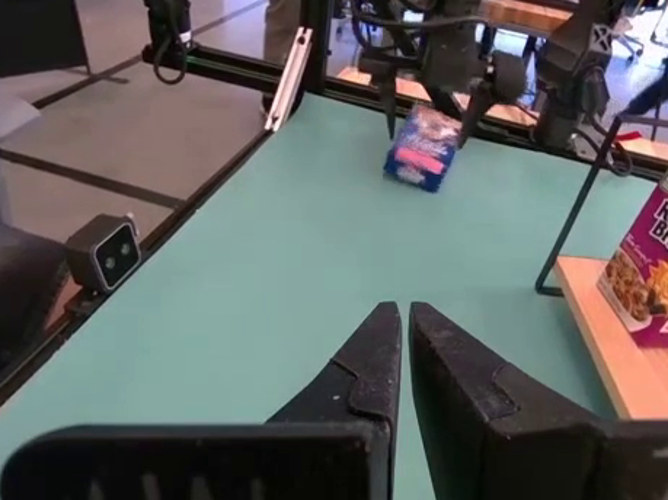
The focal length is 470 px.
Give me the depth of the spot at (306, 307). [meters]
0.403
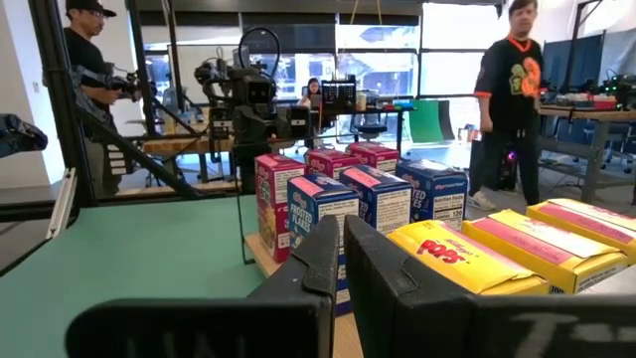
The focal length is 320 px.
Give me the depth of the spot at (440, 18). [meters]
3.942
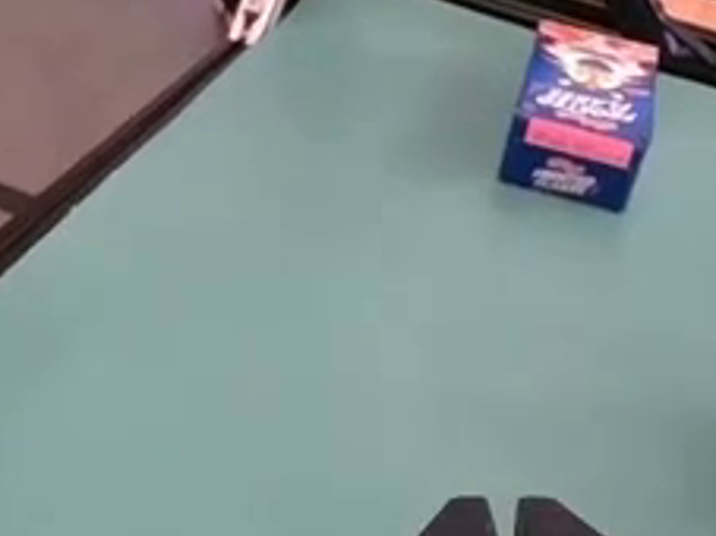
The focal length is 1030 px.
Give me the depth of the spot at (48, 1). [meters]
2.610
